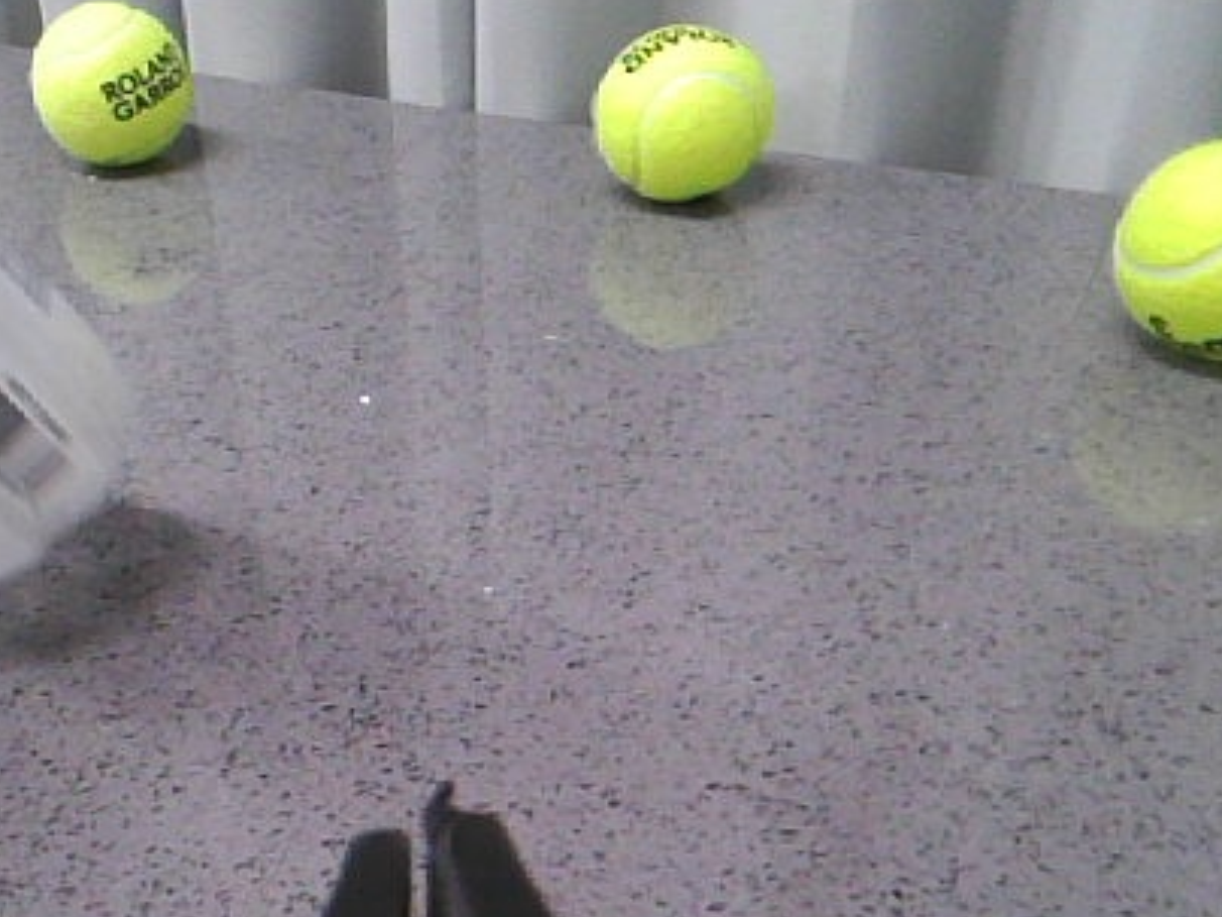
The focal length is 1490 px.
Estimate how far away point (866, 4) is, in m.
0.604
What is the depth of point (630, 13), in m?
0.669
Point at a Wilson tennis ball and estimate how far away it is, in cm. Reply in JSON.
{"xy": [113, 86], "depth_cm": 62.4}
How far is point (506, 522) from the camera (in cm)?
42.0
